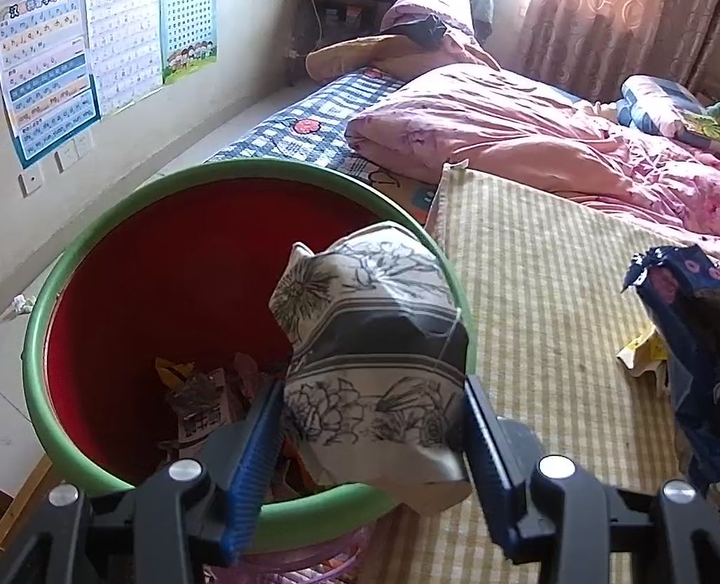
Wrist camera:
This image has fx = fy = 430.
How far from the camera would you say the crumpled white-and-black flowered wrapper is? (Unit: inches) I'd estimate 3.9 inches.
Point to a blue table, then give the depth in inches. I can't answer that: there isn't a blue table in the photo.
